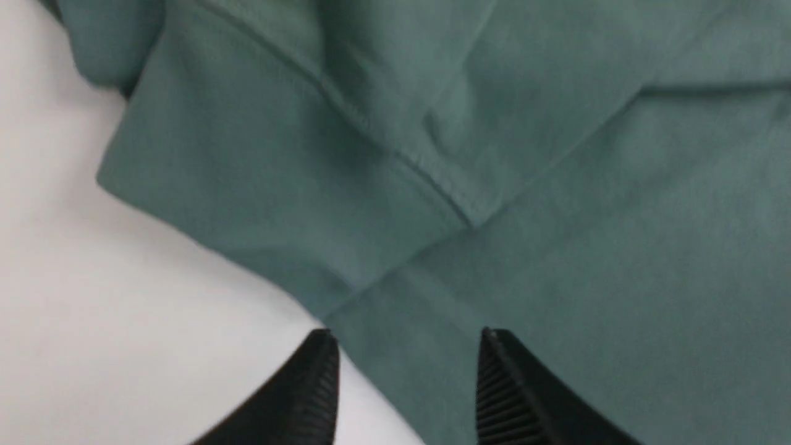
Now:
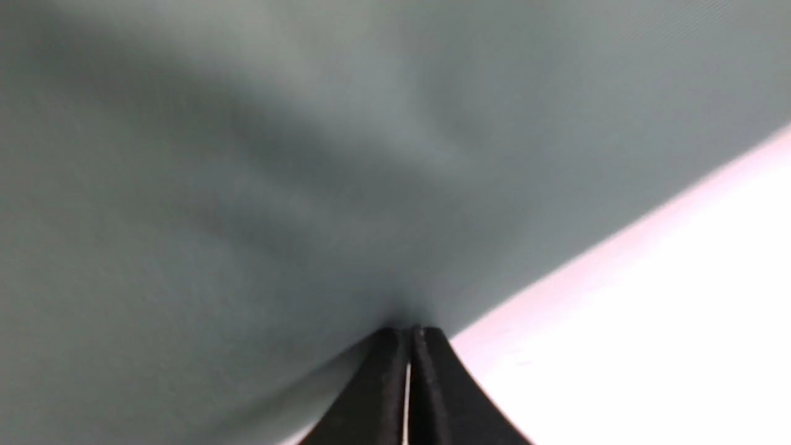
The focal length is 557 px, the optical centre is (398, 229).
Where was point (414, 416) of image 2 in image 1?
on the gripper
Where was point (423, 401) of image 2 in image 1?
on the gripper
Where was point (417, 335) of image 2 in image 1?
on the gripper
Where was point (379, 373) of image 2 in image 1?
on the gripper
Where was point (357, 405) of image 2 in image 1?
on the gripper
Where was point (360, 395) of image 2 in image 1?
on the gripper
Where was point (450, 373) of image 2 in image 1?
on the gripper
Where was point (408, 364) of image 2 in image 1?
on the gripper
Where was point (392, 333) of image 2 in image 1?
on the gripper
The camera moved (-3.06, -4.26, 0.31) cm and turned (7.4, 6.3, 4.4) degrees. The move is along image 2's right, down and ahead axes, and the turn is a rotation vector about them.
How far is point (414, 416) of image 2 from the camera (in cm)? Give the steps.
Match in image 1: it moves with the camera, so can't triangulate
Depth by eye: about 10.4 cm
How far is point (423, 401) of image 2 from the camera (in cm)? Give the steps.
Match in image 1: it moves with the camera, so can't triangulate
Depth by eye: about 9.2 cm
